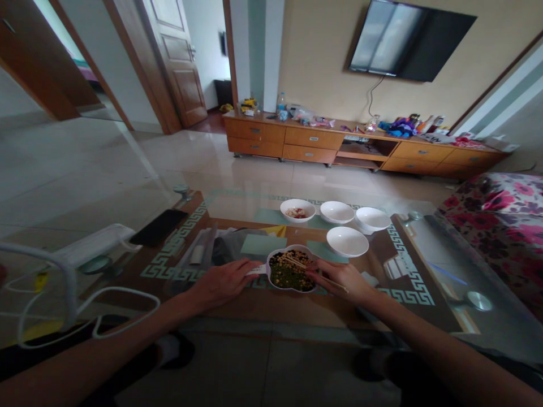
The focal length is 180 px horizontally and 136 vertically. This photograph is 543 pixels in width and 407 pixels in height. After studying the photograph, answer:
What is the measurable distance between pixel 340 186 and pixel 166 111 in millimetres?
2246

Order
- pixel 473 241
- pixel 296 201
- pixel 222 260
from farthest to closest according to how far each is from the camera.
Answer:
pixel 473 241, pixel 222 260, pixel 296 201

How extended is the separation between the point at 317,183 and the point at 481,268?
1412 millimetres

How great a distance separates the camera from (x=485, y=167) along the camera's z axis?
5.148ft

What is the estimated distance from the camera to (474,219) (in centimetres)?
87.7

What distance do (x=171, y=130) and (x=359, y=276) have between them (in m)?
2.774

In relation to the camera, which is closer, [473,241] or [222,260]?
[222,260]

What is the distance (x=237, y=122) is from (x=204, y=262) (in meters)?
1.462

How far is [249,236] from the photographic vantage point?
0.525 meters

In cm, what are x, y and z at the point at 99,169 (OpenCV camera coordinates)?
(-134.6, -36.2, 157.5)

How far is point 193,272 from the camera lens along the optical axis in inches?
17.31

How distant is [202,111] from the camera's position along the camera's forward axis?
9.655 ft

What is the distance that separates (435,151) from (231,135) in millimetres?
1892

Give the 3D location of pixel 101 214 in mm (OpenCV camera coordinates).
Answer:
(-1104, 99, 1299)

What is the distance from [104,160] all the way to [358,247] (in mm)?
2222

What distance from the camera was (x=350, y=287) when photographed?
1.045 feet

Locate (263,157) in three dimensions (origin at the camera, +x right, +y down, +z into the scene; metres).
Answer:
(-0.075, -0.640, 1.863)

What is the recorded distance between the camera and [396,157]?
62.25 inches

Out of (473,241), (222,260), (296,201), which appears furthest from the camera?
(473,241)

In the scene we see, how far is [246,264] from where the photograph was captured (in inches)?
15.75

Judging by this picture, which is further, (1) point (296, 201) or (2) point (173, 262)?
(2) point (173, 262)

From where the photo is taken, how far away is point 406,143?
148.4cm

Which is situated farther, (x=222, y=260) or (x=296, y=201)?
(x=222, y=260)
